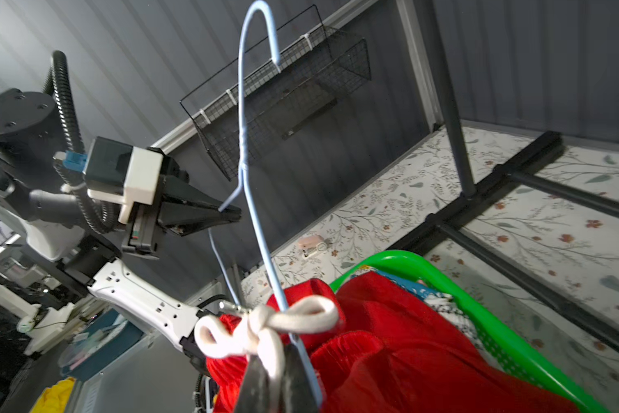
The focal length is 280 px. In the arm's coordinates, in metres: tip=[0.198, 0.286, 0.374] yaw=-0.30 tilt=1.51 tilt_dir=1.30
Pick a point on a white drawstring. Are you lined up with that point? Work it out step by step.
White drawstring: pixel (281, 324)
Going straight down, the gripper lands at: (281, 361)
Error right in the picture ~ 0.007 m
Error up in the picture ~ 0.003 m
Picture right, in the arm's axes = (cos(yaw), sin(yaw)) = (cos(-0.30), sin(-0.30)) = (0.955, -0.296)
Picture up, in the arm's axes = (-sin(yaw), cos(yaw)) = (0.296, 0.955)
Move = error right * picture right + error up * picture up = 0.007 * (0.955, -0.296) + 0.003 * (0.296, 0.955) = (0.008, 0.001) m
Goal = tip + move = (0.198, 0.286) + (0.008, 0.001) = (0.206, 0.287) m
Distance to move = sqrt(0.008**2 + 0.001**2) = 0.008 m
Lined up (within 0.02 m)? 0.008 < 0.02, so yes
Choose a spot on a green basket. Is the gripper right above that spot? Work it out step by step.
Green basket: pixel (396, 256)
Going straight down, the gripper lands at: (281, 361)
Error right in the picture ~ 0.067 m
Error up in the picture ~ 0.273 m
Picture right, in the arm's axes = (cos(yaw), sin(yaw)) = (cos(-0.30), sin(-0.30)) = (0.955, -0.296)
Picture up, in the arm's axes = (-sin(yaw), cos(yaw)) = (0.296, 0.955)
Move = error right * picture right + error up * picture up = 0.067 * (0.955, -0.296) + 0.273 * (0.296, 0.955) = (0.145, 0.241) m
Goal = tip + move = (0.198, 0.286) + (0.145, 0.241) = (0.343, 0.527) m
Distance to move = sqrt(0.145**2 + 0.241**2) = 0.281 m
Lined up (within 0.02 m)? 0.281 >= 0.02, so no
